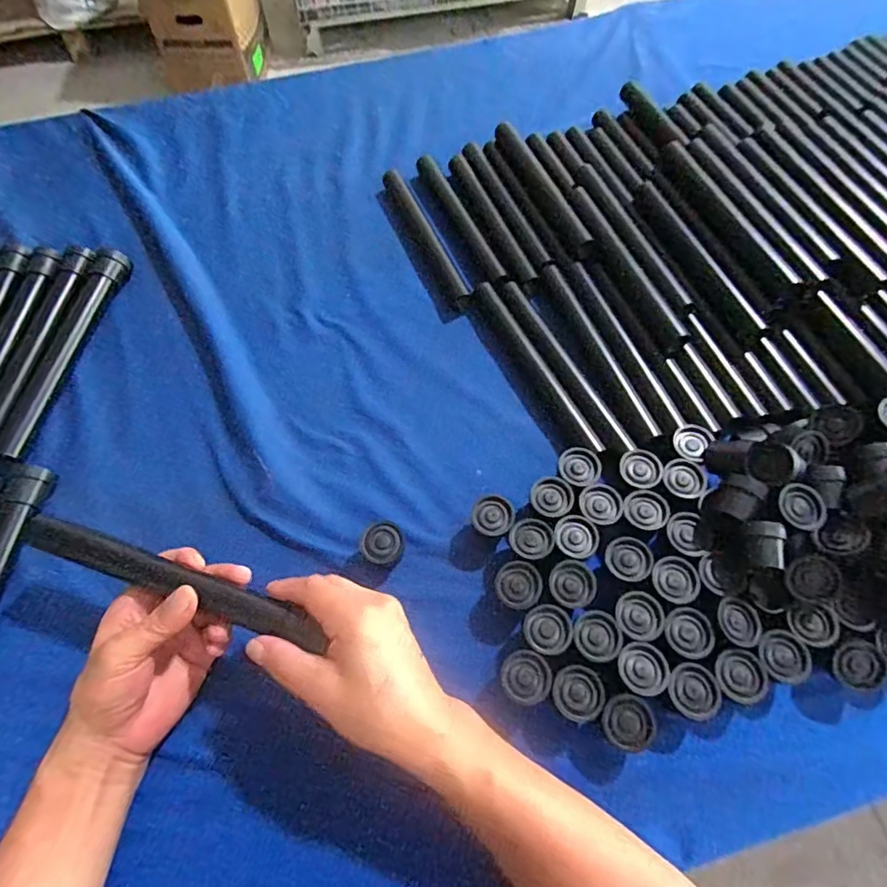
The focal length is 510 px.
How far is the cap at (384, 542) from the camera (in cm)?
42.5
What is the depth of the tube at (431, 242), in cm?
58.9
